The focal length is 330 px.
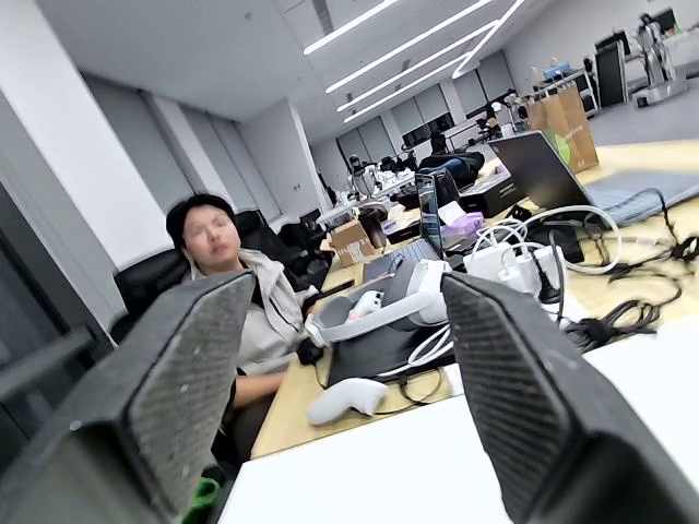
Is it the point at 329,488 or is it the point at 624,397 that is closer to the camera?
the point at 624,397

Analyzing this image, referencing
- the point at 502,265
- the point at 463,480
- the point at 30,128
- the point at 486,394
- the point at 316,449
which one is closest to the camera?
the point at 486,394

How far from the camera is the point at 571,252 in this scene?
631 mm

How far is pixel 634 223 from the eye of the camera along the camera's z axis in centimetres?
65.5

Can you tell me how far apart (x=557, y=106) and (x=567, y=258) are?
30.75 inches

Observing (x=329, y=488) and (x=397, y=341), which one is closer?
(x=329, y=488)

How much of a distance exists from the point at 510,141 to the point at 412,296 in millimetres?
532

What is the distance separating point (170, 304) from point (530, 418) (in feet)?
0.240

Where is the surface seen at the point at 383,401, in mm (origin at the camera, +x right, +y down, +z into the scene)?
(55, 200, 505)

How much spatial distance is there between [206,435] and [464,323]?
0.065 m

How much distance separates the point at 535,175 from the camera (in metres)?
0.810

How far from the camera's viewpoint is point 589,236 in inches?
27.06

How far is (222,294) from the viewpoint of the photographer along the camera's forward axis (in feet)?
0.258

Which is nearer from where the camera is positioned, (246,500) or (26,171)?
(246,500)

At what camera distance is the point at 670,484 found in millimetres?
40

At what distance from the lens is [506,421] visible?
66 mm

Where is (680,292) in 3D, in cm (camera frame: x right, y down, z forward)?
(44.1, 2.9, 43.5)

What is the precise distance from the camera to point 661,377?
1.094ft

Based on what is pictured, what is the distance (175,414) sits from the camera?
0.199 ft

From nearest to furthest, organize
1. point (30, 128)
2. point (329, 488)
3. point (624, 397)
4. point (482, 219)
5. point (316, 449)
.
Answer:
1. point (624, 397)
2. point (329, 488)
3. point (316, 449)
4. point (482, 219)
5. point (30, 128)

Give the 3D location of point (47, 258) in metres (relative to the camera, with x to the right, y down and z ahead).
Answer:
(-1.183, -0.048, 1.303)

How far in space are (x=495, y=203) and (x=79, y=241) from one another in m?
1.560

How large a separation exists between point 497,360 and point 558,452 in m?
0.020
